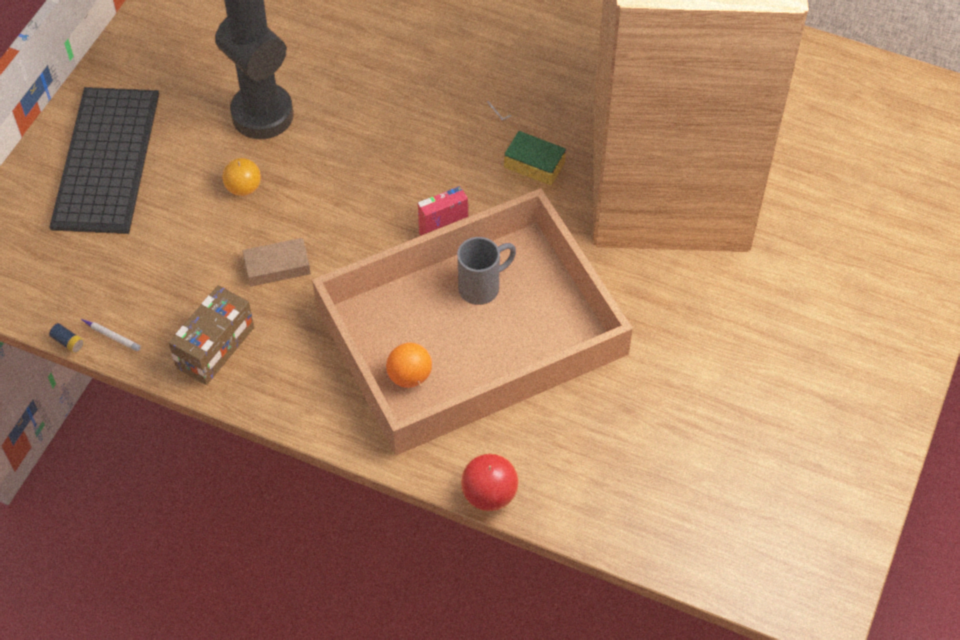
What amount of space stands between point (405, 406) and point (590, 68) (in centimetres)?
75.1

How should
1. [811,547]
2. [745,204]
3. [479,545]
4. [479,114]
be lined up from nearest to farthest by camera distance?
1. [811,547]
2. [745,204]
3. [479,114]
4. [479,545]

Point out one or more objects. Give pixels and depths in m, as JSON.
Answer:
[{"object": "mug", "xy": [481, 269], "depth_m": 2.623}, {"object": "battery", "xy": [66, 338], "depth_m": 2.536}]

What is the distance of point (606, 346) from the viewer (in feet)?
8.178

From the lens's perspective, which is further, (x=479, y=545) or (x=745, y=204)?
(x=479, y=545)

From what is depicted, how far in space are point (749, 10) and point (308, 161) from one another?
2.861ft

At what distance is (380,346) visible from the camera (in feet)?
8.379

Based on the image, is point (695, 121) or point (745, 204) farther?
point (745, 204)

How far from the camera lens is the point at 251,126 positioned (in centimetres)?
275.7

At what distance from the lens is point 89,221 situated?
2673mm

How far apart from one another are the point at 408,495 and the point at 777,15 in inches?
34.08

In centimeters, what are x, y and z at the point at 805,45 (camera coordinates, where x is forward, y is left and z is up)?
(290.2, -57.7, 48.6)

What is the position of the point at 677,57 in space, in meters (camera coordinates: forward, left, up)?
(2.277, -0.275, 0.365)

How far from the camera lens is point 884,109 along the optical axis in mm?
2821

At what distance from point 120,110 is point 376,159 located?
44.9 centimetres

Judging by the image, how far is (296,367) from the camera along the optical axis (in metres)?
2.537

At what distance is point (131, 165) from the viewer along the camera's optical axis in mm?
2732

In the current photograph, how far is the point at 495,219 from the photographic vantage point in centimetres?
262.1
